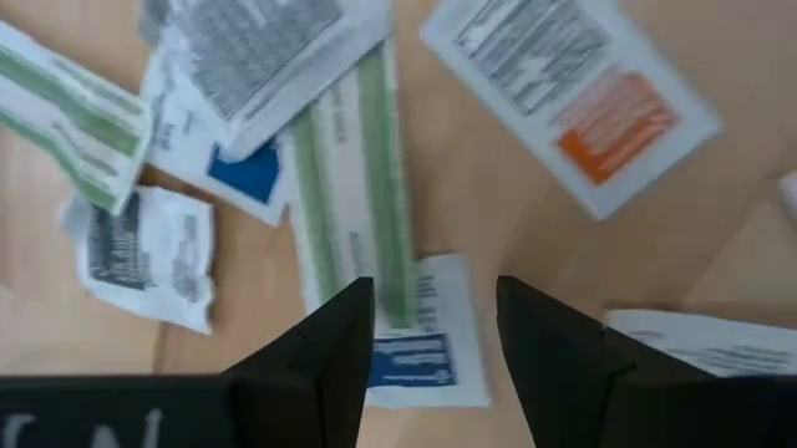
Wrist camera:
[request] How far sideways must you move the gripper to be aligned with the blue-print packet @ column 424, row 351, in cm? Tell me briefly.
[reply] Probably 0.4 cm to the left.
